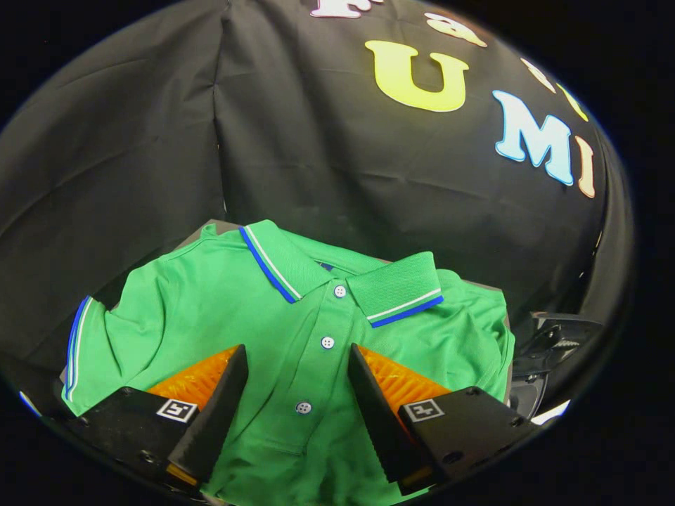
Between the spot at pixel column 339, row 213 and the collar at pixel column 401, row 289, the lens is nearest to the collar at pixel column 401, row 289.
The spot at pixel column 276, row 237 sits 21.1 centimetres from the camera.
The distance from the camera to the spot at pixel column 369, row 209 is 75.9 centimetres.
The camera sees the spot at pixel column 314, row 130 at a depth of 60.6 centimetres.
The camera sees the spot at pixel column 419, row 318 at a depth of 17.9 centimetres.
The depth at the spot at pixel column 157, row 265 is 18.5 centimetres.
The depth at the spot at pixel column 434, row 339 is 16.5 centimetres.
